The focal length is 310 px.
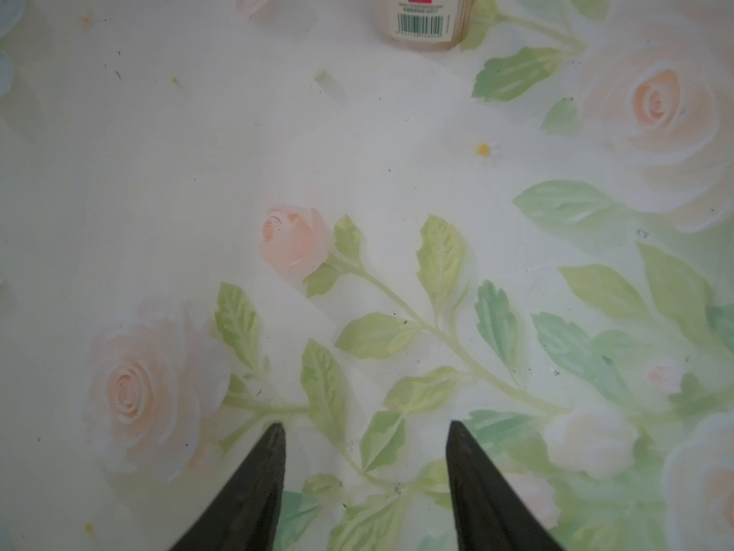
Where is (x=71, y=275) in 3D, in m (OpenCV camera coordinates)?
(-0.223, 0.000, 0.235)

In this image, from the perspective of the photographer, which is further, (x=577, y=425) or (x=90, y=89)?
(x=90, y=89)

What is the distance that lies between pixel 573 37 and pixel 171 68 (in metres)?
0.276

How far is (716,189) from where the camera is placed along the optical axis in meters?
0.163

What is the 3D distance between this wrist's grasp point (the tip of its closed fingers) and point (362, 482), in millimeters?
113

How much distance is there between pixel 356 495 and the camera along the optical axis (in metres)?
0.187

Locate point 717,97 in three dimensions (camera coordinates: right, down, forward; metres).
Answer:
(0.192, -0.091, 0.165)

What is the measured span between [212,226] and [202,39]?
134 mm

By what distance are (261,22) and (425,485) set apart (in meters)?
0.306

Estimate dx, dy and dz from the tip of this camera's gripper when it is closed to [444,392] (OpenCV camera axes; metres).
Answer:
(0.044, 0.016, 0.085)

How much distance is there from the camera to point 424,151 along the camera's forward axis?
0.192 meters

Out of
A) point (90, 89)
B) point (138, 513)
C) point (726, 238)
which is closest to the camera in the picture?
point (726, 238)

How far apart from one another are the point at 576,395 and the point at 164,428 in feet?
0.846

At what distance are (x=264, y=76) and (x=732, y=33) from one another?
0.916ft

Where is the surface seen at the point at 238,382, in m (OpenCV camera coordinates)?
(-0.084, 0.065, 0.205)

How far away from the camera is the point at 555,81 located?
180 mm

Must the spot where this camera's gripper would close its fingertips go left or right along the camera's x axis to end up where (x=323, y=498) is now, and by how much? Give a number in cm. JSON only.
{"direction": "left", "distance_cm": 2.7}

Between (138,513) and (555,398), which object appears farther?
(138,513)

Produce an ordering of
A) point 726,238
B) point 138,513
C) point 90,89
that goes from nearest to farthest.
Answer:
point 726,238, point 138,513, point 90,89

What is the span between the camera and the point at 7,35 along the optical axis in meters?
0.263

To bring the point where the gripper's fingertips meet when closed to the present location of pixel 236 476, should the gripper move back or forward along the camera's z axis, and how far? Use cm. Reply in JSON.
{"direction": "back", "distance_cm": 2.2}

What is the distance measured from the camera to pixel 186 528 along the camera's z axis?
0.206 meters

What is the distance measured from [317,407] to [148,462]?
126 millimetres

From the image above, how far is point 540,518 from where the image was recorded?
0.169m

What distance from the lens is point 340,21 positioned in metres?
0.207

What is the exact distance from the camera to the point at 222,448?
8.06 inches

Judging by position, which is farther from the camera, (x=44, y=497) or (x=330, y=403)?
(x=44, y=497)
